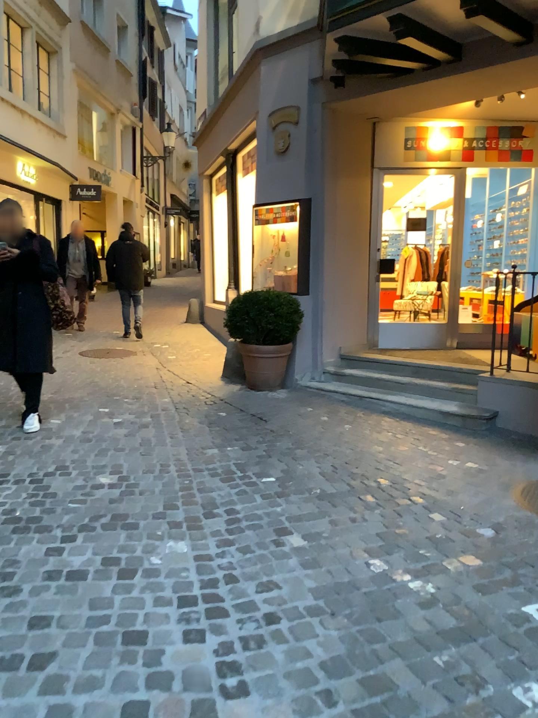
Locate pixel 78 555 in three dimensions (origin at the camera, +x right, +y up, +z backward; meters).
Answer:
(-0.82, -0.89, -2.58)

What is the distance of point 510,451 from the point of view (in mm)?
4309

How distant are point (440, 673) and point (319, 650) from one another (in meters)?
0.39

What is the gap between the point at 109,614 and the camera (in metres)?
2.15

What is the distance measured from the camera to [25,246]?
175 inches

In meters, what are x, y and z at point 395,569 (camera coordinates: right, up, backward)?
(0.55, -0.94, -2.56)

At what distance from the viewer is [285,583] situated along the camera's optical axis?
2.41 meters

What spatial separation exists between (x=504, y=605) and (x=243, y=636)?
1038mm

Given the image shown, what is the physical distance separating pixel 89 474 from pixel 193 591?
57.1 inches

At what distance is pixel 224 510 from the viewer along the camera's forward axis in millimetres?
3098

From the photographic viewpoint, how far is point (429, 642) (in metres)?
2.07

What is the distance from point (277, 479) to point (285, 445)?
2.19 feet

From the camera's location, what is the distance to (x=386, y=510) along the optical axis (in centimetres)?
317

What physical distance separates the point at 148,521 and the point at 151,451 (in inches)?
42.7

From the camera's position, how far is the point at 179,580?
2402mm

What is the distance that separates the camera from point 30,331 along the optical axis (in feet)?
14.6

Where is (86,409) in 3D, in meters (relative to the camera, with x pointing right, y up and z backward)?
(-1.51, -0.49, -4.95)

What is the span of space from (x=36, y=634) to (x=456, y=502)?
7.39 feet
